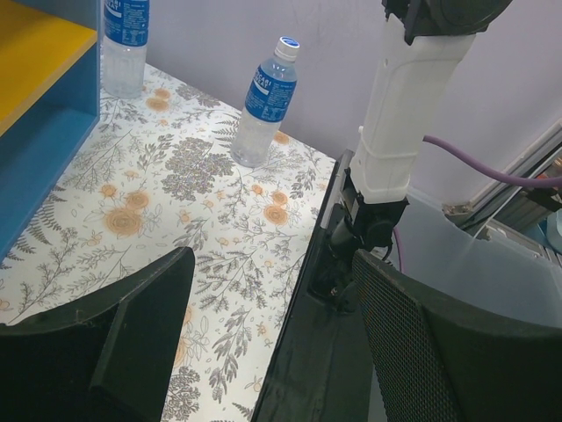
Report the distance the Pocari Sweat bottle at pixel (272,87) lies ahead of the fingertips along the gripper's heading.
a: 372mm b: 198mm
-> a
